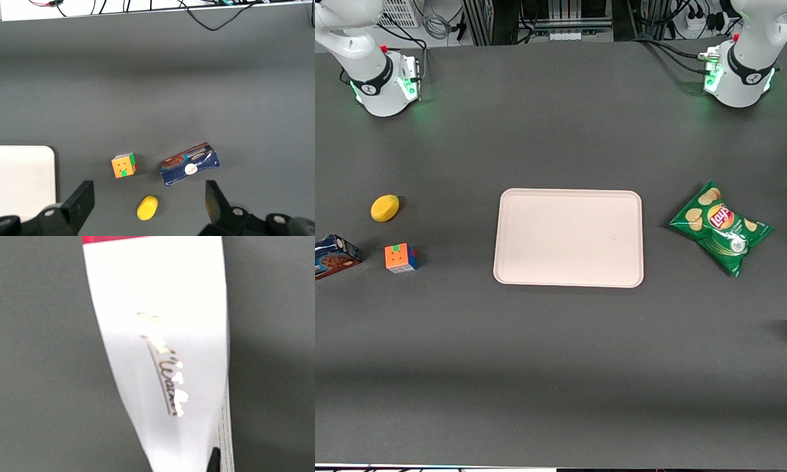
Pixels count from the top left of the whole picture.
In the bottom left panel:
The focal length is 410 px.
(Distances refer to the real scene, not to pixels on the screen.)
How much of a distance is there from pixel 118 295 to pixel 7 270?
14.6 cm

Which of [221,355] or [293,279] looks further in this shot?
[293,279]

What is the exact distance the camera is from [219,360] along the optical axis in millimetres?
111

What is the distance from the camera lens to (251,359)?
0.695 feet

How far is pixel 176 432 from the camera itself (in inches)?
4.38

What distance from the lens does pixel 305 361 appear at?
20.6 cm

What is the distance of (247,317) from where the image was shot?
0.208 m

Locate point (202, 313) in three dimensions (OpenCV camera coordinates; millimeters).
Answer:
(12, -11, 106)

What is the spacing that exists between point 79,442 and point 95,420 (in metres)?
0.017

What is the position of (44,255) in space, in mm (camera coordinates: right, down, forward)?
(-60, -53, 225)

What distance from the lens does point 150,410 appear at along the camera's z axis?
11.1cm

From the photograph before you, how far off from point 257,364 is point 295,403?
0.030m

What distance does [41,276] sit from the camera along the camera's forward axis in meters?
0.228

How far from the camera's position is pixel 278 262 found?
0.652 feet

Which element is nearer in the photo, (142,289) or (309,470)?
(142,289)

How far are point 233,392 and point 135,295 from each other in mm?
127

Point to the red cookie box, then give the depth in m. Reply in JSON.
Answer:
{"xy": [157, 329], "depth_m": 0.106}

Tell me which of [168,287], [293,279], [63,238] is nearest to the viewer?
[168,287]
